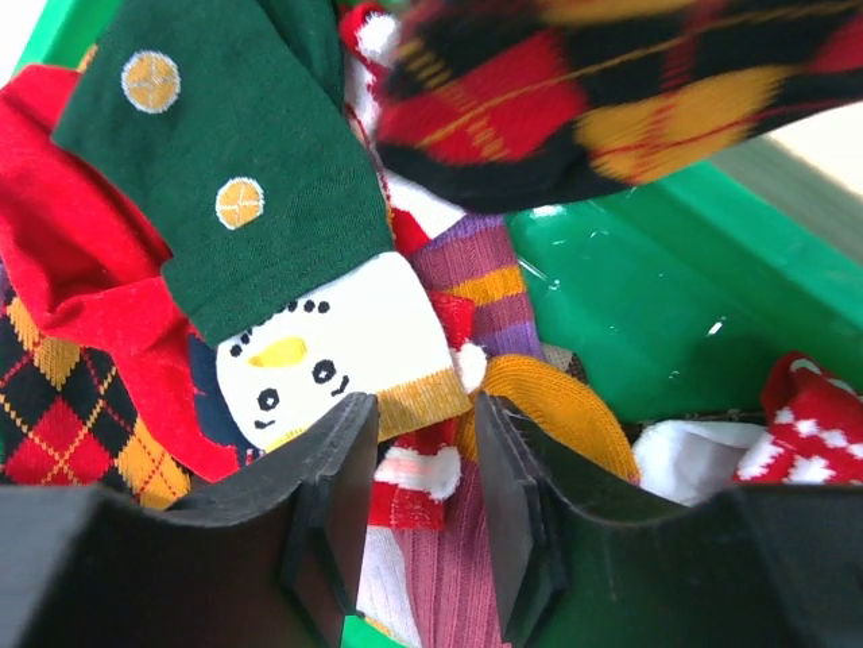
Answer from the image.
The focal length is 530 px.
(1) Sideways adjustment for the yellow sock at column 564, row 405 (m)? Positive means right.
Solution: +0.044
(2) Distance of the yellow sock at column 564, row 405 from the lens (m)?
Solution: 0.162
